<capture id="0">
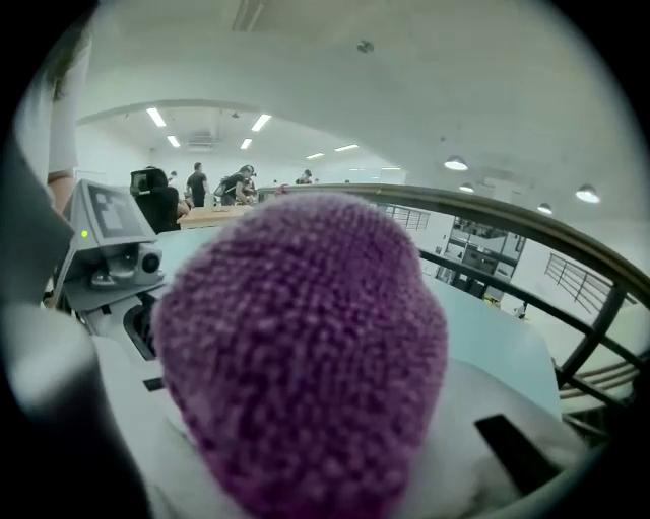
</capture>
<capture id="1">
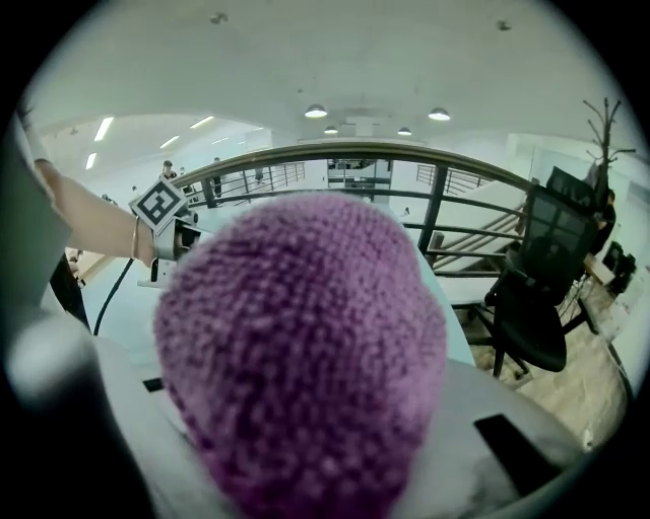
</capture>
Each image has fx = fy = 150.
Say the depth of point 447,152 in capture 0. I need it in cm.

310.4

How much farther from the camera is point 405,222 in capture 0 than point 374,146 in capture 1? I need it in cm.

452.3

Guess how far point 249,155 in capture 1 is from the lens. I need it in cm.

68.7

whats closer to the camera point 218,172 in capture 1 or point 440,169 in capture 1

point 440,169 in capture 1

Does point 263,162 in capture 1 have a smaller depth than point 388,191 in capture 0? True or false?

false

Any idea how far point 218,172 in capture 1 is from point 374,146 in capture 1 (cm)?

87.5

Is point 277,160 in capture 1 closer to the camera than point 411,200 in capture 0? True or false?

false

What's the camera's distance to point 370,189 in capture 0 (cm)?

62.3

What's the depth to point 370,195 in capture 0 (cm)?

63.4

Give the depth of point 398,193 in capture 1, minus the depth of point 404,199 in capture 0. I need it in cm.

20.1

